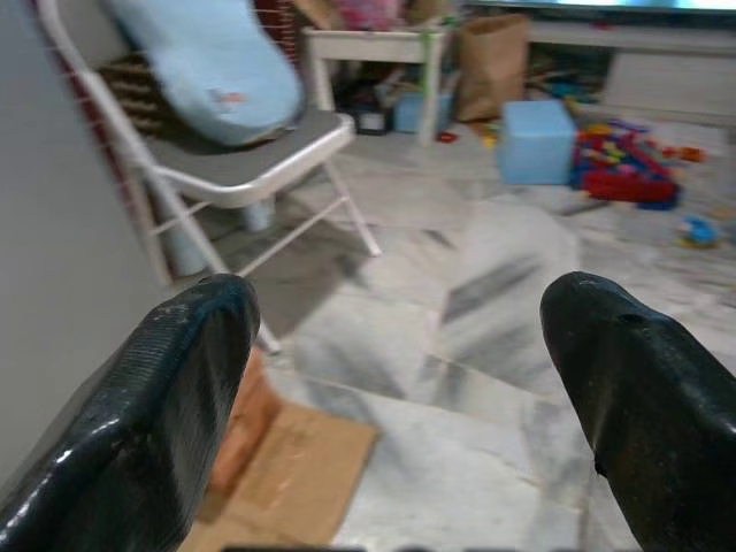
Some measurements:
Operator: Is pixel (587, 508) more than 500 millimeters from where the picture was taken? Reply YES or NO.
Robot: YES
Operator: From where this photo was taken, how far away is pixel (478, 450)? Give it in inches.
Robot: 35.5 inches
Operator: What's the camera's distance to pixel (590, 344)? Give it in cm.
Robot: 8.2 centimeters
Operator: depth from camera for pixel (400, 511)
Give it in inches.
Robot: 32.7 inches
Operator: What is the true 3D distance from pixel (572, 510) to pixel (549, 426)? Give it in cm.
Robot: 15.8 centimeters
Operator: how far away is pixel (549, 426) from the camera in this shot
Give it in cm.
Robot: 93.2 centimeters
